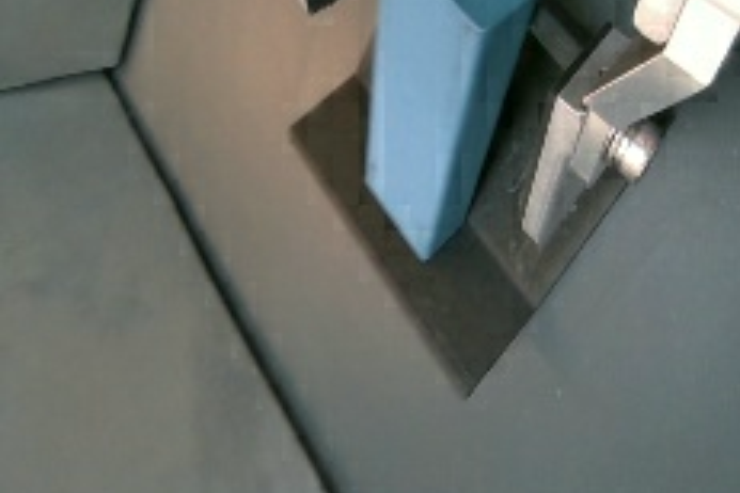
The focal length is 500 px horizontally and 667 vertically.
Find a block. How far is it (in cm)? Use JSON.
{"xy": [456, 4], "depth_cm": 12.9}
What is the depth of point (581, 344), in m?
0.205
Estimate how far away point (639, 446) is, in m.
0.195
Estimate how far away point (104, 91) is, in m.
0.374
